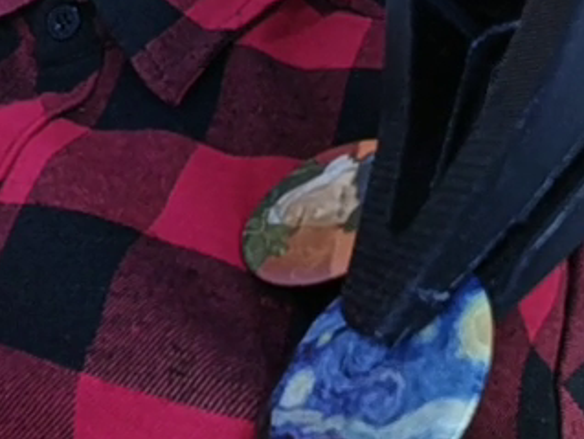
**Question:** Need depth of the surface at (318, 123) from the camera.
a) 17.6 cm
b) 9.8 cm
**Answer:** a

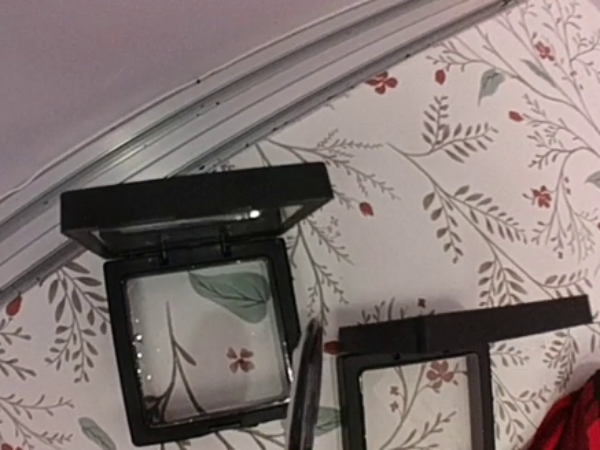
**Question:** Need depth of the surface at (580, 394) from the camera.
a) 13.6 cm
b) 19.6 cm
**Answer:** b

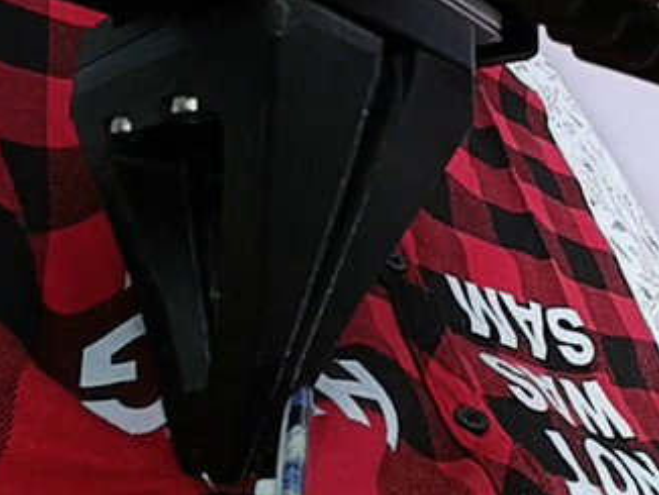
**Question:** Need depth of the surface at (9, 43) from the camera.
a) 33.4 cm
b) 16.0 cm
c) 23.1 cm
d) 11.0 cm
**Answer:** c

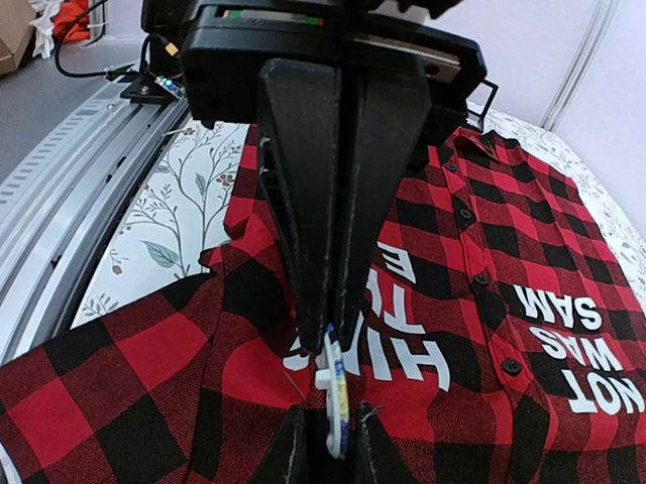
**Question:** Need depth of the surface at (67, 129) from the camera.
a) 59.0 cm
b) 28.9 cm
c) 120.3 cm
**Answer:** b

